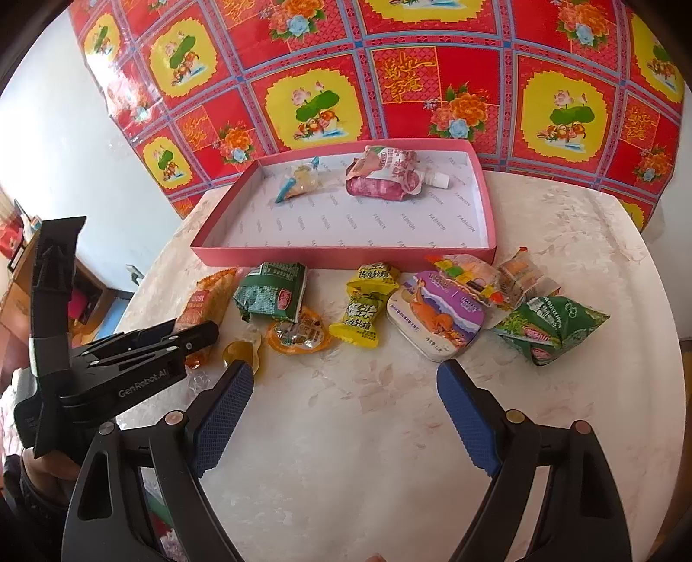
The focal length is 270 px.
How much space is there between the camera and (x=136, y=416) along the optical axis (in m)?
0.176

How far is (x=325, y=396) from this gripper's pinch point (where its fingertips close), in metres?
0.048

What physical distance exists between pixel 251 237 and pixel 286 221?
4.4 centimetres

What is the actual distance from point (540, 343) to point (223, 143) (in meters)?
0.426

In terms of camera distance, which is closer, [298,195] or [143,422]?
[143,422]

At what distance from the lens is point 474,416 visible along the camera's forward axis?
7.2cm

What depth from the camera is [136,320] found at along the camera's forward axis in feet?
0.807

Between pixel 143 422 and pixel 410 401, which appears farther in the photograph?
pixel 143 422

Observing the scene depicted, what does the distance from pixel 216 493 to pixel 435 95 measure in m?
0.404

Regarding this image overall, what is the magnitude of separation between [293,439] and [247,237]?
0.213 metres

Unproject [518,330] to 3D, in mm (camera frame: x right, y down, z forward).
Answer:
(101, 24, 132)

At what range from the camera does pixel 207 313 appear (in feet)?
0.662

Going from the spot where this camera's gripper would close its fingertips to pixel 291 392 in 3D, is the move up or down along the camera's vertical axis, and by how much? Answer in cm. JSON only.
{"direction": "down", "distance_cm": 3.3}

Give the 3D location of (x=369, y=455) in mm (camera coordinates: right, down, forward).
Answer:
(13, 97, 134)

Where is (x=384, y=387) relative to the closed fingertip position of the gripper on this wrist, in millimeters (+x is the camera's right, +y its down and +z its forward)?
(22, 24, 27)

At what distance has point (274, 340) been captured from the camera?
0.588 feet

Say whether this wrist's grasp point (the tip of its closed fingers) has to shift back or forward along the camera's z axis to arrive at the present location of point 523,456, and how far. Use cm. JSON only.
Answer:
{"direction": "back", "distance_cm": 8.0}

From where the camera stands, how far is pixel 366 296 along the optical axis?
179 millimetres

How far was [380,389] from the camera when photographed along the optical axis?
15.7 cm

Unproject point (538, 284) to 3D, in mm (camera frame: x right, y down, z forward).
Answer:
(129, -4, 146)

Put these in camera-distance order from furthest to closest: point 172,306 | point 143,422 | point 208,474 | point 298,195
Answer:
point 298,195, point 172,306, point 143,422, point 208,474

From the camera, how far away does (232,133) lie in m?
0.299

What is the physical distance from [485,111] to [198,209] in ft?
1.355

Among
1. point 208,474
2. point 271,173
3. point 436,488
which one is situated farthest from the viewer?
point 271,173

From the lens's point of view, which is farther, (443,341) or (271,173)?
(271,173)

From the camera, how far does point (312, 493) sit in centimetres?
12.5

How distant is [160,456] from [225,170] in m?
0.416
